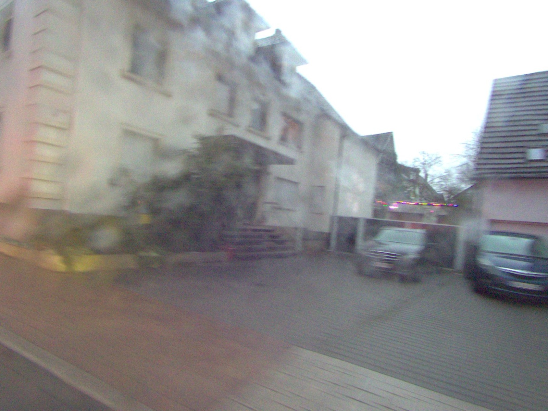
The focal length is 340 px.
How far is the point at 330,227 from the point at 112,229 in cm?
1132

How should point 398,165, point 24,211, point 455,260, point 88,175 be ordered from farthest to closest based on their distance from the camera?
point 398,165 > point 455,260 > point 88,175 > point 24,211

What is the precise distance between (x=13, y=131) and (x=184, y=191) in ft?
13.3

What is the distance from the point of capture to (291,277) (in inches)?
321

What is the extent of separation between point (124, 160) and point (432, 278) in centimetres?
962

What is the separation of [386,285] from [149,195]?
641cm

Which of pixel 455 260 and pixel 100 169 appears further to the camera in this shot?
pixel 455 260

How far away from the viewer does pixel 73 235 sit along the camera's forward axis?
571cm

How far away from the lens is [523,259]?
7.87m

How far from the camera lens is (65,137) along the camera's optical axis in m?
7.39

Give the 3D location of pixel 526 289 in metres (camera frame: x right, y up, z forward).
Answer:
(5.61, -1.81, 7.70)

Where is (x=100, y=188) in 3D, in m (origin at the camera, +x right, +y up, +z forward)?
(-4.23, 0.40, 8.09)

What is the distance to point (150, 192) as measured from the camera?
25.7 ft

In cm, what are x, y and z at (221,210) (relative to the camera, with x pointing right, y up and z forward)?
(-136, -12, 857)

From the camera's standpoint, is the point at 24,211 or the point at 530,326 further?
the point at 24,211

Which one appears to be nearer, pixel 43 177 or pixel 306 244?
pixel 43 177

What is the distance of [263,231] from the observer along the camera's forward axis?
13283 mm

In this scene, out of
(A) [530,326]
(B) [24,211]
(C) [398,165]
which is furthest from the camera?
(C) [398,165]

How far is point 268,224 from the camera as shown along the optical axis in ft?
46.3

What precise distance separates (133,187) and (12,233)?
2.78 meters

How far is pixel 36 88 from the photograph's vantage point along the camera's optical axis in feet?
23.0

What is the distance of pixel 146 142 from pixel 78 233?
4163 millimetres

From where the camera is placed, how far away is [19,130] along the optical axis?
7.36 meters
